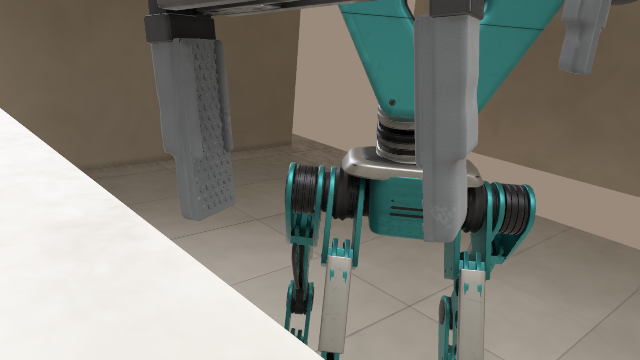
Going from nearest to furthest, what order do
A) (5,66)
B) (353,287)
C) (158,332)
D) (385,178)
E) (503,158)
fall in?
(158,332), (385,178), (353,287), (5,66), (503,158)

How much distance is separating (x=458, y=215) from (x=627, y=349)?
197.7 cm

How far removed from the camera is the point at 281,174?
3399 mm

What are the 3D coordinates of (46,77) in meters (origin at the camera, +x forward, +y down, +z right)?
(2.849, -0.581, -1.549)

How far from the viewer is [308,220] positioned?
88.2 cm

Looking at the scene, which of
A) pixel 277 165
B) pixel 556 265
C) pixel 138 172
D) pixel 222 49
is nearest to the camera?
pixel 222 49

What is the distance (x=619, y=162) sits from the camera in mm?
3662

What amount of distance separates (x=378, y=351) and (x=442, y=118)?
158.3 centimetres

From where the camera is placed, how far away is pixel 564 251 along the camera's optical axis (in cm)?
254.2

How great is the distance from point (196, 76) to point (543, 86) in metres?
4.258

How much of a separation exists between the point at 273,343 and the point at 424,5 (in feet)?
15.728

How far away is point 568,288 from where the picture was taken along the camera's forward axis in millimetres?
2160

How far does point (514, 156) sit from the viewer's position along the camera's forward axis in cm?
425.2

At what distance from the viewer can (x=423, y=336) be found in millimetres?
1728

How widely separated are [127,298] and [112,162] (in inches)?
121.88

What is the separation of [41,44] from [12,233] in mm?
2746

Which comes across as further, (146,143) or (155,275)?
(146,143)

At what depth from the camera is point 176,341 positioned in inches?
13.48

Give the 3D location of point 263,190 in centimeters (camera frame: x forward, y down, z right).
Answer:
(305.2, 6.4, -34.3)

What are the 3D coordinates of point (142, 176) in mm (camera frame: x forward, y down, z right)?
(3113, -22, -1099)

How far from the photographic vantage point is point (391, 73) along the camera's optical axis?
26.30 inches

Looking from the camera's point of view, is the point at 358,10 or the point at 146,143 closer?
the point at 358,10

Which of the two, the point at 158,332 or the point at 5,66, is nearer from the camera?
the point at 158,332
